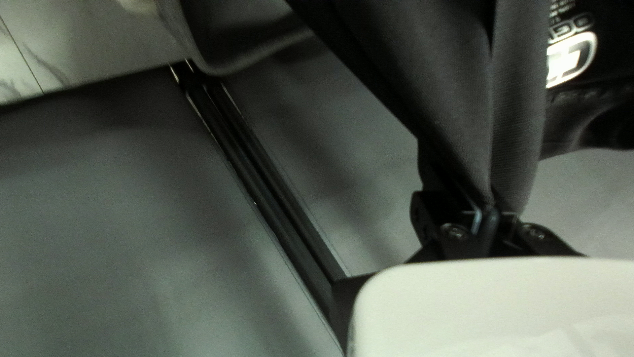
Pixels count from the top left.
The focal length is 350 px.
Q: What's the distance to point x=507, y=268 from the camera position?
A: Approx. 7.8 centimetres
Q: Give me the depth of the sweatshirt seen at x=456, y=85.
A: Approx. 11.9 centimetres
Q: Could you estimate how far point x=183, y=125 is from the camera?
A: Approx. 37.6 centimetres
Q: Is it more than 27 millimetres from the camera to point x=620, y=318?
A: Yes
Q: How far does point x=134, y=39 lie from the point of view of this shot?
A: Approx. 33.8 centimetres
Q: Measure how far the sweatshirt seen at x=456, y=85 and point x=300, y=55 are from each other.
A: Approx. 39.0 centimetres
